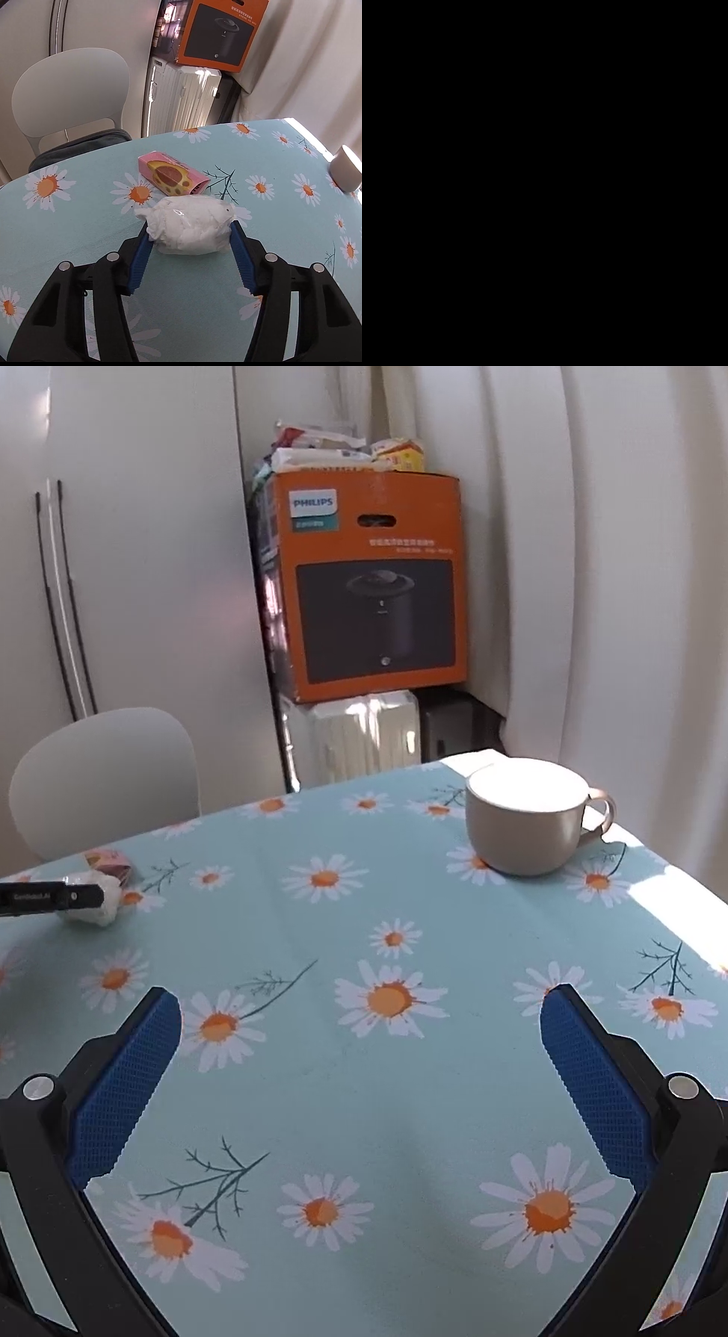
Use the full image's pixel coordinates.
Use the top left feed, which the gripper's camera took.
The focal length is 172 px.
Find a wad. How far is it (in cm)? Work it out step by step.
Position in the image: (189, 224)
Edge pixels: (147, 225), (230, 225)
Apparent size = 230 - 147 = 83 px
True size ≈ 5.6 cm
Distance from the camera = focal length · true size / apparent size = 172 · 5.6 / 83 = 11.6 cm
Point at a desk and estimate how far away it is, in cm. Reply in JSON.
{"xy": [52, 237], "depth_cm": 10.5}
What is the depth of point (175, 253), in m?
0.11
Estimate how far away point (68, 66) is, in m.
0.31
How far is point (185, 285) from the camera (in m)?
0.11
